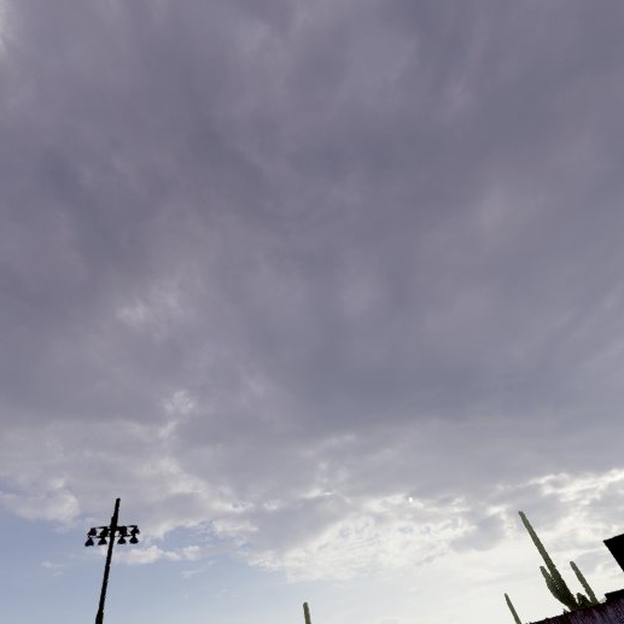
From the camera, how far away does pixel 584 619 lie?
17.8 m

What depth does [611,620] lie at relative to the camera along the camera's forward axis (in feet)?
56.4

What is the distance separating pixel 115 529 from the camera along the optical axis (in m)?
19.8

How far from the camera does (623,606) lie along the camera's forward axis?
1715 cm
